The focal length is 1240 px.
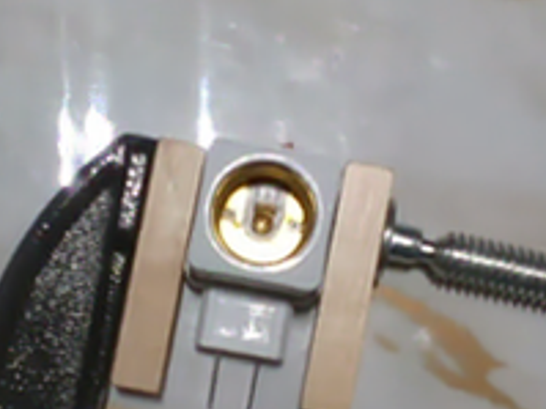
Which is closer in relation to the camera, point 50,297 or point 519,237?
point 50,297

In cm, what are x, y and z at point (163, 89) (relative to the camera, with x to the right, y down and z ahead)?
(-3.5, -3.6, 39.4)

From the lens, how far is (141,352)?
36.4 cm

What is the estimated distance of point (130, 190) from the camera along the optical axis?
36.8 cm

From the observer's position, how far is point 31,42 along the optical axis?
15.47 inches

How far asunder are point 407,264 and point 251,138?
6.3 centimetres

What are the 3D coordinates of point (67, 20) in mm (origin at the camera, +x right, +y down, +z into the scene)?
(-65, -58, 395)

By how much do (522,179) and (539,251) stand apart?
2.3cm

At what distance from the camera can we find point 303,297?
36.6cm

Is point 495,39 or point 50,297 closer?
point 50,297

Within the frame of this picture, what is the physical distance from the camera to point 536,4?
1.323ft

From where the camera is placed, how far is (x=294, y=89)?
0.396 m

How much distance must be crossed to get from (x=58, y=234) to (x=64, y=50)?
0.063 meters

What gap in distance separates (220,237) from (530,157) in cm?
10.6

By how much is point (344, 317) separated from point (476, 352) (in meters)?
0.049

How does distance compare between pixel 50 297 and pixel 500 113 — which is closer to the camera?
pixel 50 297

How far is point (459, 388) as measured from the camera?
388 millimetres

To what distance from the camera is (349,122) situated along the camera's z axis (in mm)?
396

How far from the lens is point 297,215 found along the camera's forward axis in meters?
0.367

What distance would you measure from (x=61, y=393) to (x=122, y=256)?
45 millimetres

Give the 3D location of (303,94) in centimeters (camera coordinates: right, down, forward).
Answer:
(0.9, -3.4, 39.6)
